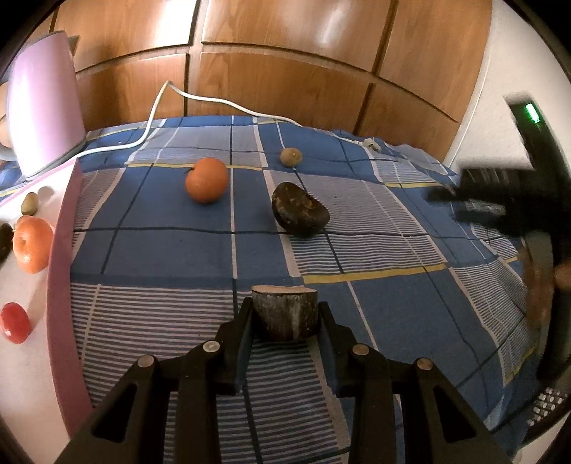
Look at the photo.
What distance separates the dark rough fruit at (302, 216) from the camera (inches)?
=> 6.2 inches
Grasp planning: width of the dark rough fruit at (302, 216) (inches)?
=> 1.9 inches
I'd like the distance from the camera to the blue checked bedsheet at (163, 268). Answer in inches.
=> 5.0 inches
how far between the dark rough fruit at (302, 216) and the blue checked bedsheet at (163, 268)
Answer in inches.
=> 4.0 inches
